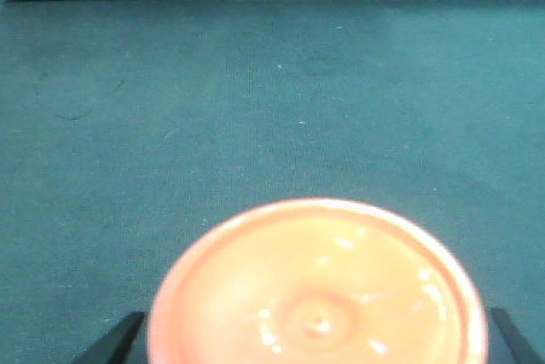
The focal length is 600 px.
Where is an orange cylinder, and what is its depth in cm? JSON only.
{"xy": [319, 333], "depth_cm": 8.7}
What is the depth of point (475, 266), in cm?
54.7
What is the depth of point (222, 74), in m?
0.757
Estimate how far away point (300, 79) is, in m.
0.756
